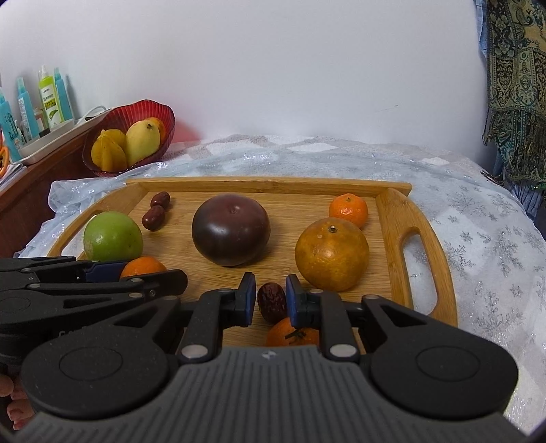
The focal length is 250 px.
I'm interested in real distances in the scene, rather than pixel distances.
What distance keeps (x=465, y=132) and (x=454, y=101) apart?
8.4 cm

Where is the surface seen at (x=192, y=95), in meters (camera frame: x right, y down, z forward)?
(-0.187, -0.291, 0.543)

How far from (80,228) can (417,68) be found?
65.2cm

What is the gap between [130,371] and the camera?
0.043 metres

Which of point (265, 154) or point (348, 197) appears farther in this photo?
point (265, 154)

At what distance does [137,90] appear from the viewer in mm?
547

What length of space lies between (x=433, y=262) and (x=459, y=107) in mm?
504

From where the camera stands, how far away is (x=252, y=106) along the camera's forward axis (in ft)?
1.774

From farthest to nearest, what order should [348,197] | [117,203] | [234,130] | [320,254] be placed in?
[234,130]
[117,203]
[348,197]
[320,254]

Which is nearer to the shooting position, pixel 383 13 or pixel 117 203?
pixel 117 203

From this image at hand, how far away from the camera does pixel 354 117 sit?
51.1 centimetres

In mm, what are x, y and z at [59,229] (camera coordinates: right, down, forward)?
(-341, 20, 307)

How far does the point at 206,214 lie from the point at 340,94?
0.436m

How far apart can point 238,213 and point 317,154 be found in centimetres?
26.9

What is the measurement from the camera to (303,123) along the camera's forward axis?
544mm

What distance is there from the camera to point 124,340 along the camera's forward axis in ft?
0.178

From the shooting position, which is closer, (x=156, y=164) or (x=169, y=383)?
(x=169, y=383)

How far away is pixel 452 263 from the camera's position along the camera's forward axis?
192mm

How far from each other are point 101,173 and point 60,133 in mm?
175

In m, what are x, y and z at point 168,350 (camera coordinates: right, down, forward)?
(-0.033, 0.043, 0.069)

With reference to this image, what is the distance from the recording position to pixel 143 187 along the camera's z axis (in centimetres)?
33.3

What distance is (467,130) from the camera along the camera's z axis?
0.448 meters

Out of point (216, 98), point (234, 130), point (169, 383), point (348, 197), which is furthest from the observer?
point (234, 130)
